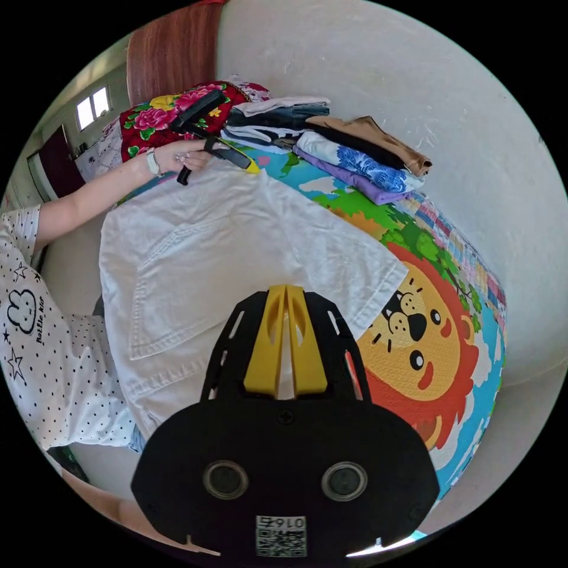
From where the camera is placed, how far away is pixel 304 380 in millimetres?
62

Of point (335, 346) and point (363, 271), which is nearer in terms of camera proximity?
point (335, 346)

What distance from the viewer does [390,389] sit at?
0.201m

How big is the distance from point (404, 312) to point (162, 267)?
43.8 centimetres

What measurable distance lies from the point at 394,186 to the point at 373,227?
0.459 ft

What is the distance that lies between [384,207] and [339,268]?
36.1 cm

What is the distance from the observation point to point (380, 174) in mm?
341

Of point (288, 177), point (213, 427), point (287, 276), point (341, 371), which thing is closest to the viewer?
point (213, 427)

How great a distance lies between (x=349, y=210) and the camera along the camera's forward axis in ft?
1.287

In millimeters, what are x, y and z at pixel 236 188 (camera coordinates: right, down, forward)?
(-117, -235, 334)

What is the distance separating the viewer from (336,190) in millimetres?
437

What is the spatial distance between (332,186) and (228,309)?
0.480 metres

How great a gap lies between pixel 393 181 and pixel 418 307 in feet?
1.071

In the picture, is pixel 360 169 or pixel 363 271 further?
pixel 360 169

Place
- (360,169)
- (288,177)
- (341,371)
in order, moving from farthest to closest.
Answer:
(288,177) → (360,169) → (341,371)

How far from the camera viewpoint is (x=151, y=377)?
0.154m

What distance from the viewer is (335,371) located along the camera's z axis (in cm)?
6.4

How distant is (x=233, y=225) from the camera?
0.897 feet

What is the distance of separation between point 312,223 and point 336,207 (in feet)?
0.470

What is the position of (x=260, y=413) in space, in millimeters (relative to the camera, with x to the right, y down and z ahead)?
(-9, 41, 46)

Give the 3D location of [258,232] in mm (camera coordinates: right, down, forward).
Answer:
(-48, -97, 271)

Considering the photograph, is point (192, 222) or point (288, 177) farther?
point (288, 177)

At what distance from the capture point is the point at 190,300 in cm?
20.6
